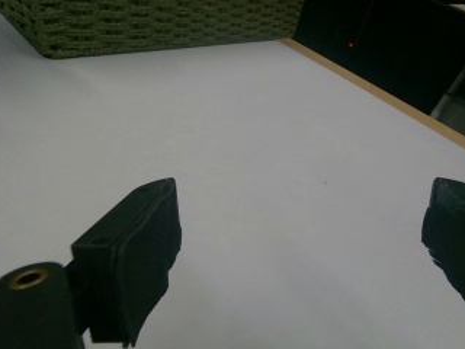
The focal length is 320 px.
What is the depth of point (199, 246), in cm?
19.0
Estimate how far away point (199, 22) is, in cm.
39.4
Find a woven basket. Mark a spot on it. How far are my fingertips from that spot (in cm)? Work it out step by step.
Where the fingertips would meet: at (299, 192), depth ~ 11.2 cm
Woven basket: at (71, 28), depth ~ 29.6 cm
Ahead = object depth - fingertip depth = 29.6 - 11.2 = 18.4 cm
Right of the fingertips ~ -20.0 cm
Down from the fingertips ~ -14.4 cm
Straight-line distance = sqrt(ahead**2 + right**2 + down**2) = sqrt(18.4**2 + (-20.0)**2 + (-14.4)**2) = 30.8 cm
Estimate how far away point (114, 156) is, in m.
0.23
